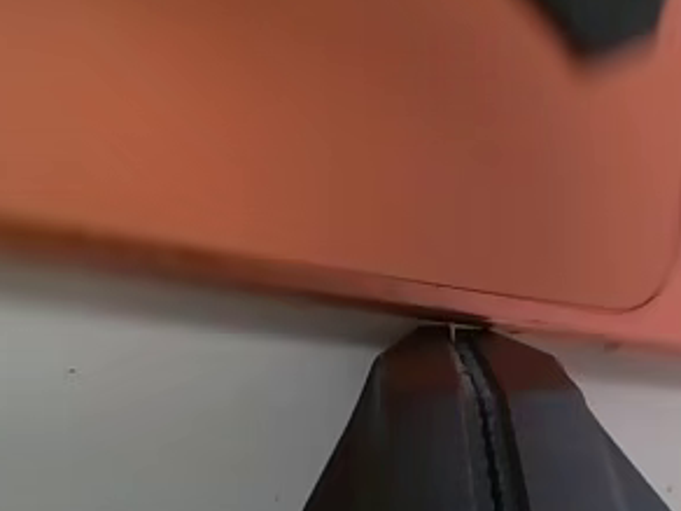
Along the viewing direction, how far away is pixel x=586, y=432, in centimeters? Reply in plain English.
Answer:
Pixel x=586, y=432 has a depth from the camera of 6.9 cm.
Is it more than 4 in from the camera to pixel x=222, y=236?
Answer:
no
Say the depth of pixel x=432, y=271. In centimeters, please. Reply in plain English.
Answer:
From where the picture was taken, pixel x=432, y=271 is about 8.8 cm away.
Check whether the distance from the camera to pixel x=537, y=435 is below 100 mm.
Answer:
yes
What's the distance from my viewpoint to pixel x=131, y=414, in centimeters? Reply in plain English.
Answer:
Seen from the camera, pixel x=131, y=414 lies at a depth of 9.0 cm.
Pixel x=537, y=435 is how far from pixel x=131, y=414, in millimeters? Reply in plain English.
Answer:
In the real scene, pixel x=131, y=414 and pixel x=537, y=435 are separated by 42 mm, point to point.
